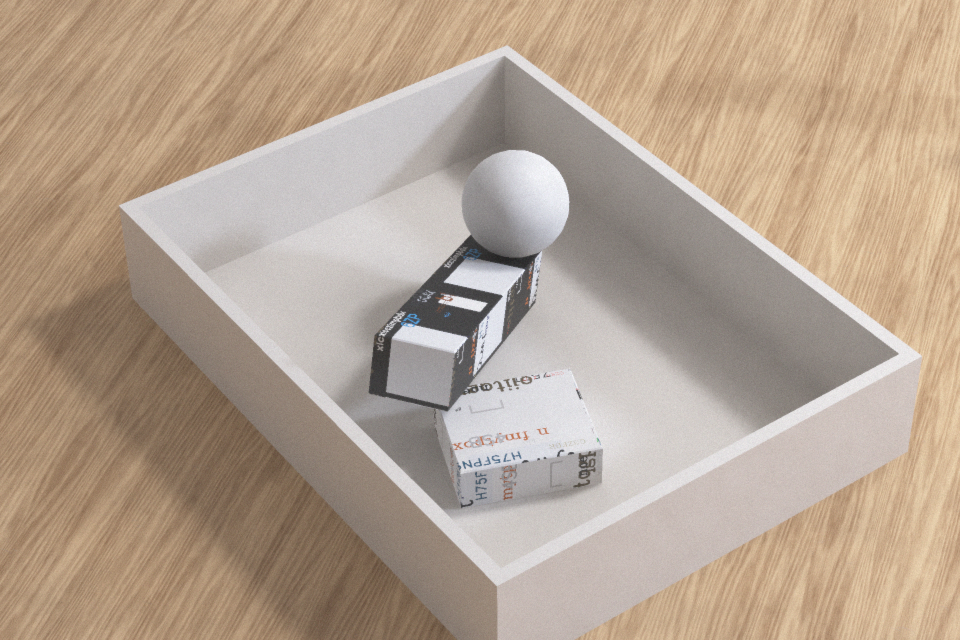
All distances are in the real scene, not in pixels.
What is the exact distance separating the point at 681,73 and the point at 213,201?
0.390 m

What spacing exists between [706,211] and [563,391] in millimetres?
156

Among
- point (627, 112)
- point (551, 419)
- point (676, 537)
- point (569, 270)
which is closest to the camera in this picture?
point (676, 537)

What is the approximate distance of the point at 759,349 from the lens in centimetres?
140.4

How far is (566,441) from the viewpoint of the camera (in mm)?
1301

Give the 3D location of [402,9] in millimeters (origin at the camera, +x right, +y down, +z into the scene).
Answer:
(-59, -235, 1713)

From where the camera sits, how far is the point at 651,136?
1583 millimetres

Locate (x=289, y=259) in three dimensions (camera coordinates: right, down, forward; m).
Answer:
(-0.125, -0.040, 1.478)

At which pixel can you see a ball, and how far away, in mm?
(515, 203), 1366 mm

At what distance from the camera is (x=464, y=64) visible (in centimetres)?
152.1

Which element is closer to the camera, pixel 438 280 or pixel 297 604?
pixel 297 604

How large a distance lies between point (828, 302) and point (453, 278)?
0.224 metres

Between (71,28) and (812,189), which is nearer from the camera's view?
(812,189)

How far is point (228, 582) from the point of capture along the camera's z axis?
1264mm

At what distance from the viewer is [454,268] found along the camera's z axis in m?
1.379

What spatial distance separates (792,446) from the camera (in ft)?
4.123

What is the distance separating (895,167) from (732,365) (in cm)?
24.4

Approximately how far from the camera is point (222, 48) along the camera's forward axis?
1.675 meters
